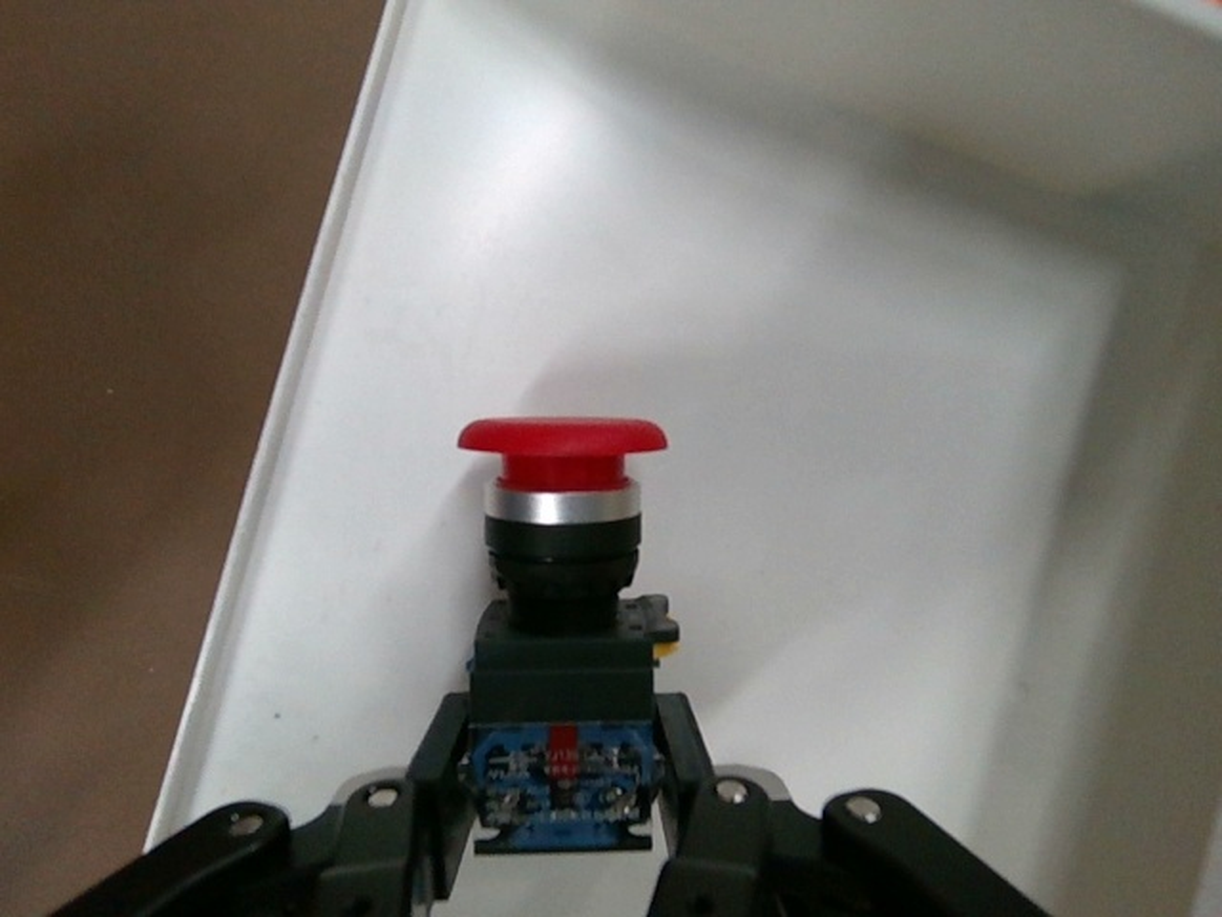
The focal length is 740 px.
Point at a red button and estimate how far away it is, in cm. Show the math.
Pixel: (554, 453)
Opposite edges: (562, 417), (562, 491)
Apparent size = 491 - 417 = 74 px
True size ~ 1.3 cm
Distance = focal length * true size / apparent size = 740 * 1.3 / 74 = 13.0 cm
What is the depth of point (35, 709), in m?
0.29
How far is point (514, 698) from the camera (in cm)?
12.7
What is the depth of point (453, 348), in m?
0.18
